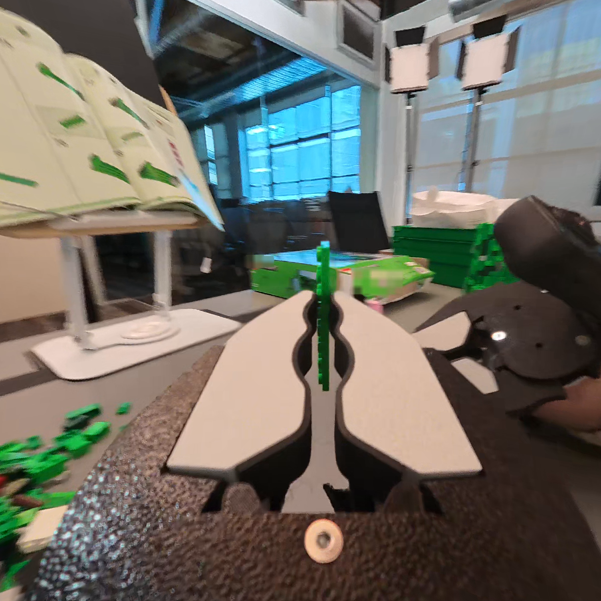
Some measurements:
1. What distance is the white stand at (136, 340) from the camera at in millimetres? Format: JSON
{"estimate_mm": 433}
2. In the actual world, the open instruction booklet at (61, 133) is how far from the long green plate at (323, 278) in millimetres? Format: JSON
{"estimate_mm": 344}
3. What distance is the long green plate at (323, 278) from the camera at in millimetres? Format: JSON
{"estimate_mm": 127}
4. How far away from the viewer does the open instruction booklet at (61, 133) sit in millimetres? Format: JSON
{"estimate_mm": 331}
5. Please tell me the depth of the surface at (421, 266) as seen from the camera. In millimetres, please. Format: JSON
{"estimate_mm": 641}
